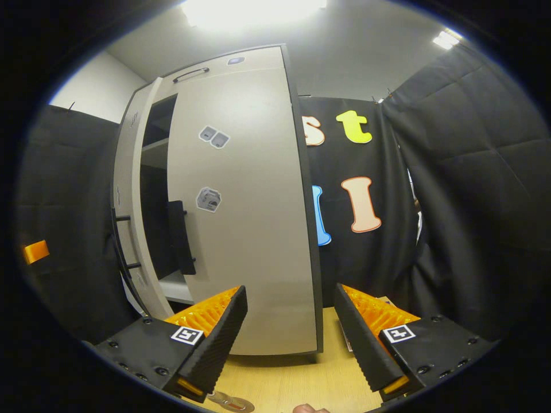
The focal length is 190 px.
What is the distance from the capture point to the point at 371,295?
79.2 cm

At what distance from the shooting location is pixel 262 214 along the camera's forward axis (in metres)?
0.299

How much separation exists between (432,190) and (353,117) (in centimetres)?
71.2

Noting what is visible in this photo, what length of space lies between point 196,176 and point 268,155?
0.422 ft

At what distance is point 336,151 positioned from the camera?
3.038 ft

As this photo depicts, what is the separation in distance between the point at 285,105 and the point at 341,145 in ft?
2.440

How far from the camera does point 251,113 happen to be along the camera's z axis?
296 millimetres

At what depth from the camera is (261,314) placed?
30.7cm

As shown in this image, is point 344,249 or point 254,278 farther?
point 344,249

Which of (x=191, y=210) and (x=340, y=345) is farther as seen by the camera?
(x=340, y=345)

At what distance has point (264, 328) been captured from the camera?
0.309 meters

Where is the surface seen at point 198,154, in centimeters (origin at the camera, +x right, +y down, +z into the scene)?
(-13.5, -10.3, 28.5)

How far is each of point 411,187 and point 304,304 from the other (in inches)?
37.18

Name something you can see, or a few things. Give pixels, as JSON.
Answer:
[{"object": "light wooden tabletop", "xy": [294, 378]}]

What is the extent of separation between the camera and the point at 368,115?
3.201 ft

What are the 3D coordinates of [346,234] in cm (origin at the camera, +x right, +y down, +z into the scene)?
(35.1, 15.6, 83.8)

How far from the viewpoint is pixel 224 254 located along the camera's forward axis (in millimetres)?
297

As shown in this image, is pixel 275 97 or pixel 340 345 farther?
pixel 340 345
